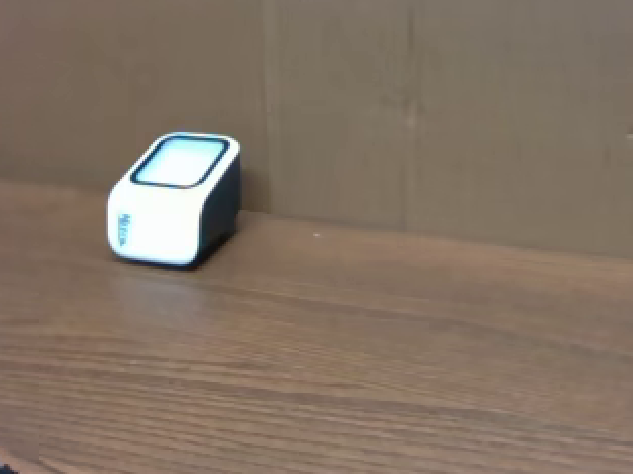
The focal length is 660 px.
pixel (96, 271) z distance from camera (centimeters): 58.8
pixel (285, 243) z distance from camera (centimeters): 63.4
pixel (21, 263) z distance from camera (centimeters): 60.9
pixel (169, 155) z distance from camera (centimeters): 62.4
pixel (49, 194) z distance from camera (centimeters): 77.5
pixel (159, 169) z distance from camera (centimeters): 60.8
